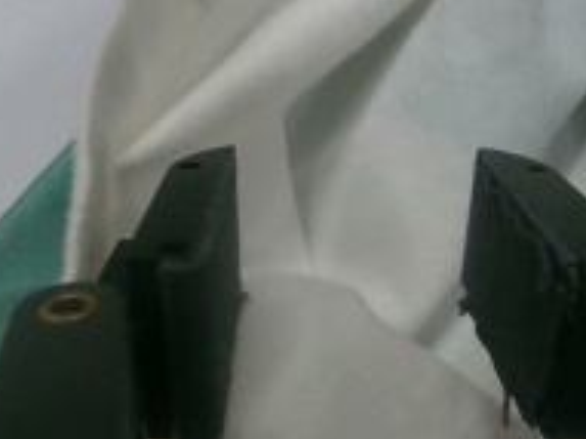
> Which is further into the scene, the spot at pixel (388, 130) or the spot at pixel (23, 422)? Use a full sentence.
Of the spot at pixel (388, 130) and the spot at pixel (23, 422), the more distant from the viewpoint is the spot at pixel (388, 130).
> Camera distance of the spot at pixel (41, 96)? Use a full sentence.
By my estimate, the spot at pixel (41, 96) is 0.199 m from the camera.
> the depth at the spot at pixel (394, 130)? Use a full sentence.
The spot at pixel (394, 130) has a depth from the camera of 0.163 m.
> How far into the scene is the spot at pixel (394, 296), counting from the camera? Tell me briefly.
The spot at pixel (394, 296) sits 0.152 m from the camera.
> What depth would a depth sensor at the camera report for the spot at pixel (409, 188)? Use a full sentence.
The distance between the lens and the spot at pixel (409, 188) is 0.158 m.
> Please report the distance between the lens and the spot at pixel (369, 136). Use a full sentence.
The spot at pixel (369, 136) has a depth from the camera of 0.163 m.
